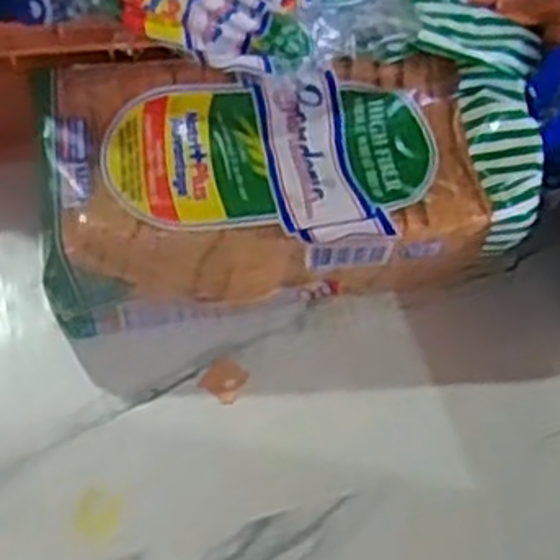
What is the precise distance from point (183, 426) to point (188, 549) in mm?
66

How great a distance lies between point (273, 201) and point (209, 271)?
63mm

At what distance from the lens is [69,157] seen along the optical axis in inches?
20.49

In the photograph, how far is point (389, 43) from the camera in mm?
545

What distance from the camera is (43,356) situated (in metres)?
0.582

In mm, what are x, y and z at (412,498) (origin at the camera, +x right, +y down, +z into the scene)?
(72, 120, 573)

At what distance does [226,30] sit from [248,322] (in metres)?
0.175

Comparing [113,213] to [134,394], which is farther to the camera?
[134,394]

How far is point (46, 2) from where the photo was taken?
509 mm

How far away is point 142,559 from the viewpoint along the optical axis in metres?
0.542

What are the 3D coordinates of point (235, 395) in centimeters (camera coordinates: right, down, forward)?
(-2.6, 6.6, 58.5)

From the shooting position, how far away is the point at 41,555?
0.537 m

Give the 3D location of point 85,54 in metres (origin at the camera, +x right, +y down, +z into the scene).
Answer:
(-0.108, -0.125, 0.546)

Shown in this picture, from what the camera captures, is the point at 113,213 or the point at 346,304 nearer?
the point at 113,213

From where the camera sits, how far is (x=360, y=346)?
23.71 inches

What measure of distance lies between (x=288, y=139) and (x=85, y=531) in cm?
23.6

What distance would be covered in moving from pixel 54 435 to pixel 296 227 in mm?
183

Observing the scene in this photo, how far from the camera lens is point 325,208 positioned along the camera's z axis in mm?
517

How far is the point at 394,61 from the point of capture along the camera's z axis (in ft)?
1.826

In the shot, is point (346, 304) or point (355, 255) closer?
point (355, 255)

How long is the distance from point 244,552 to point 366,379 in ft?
0.399
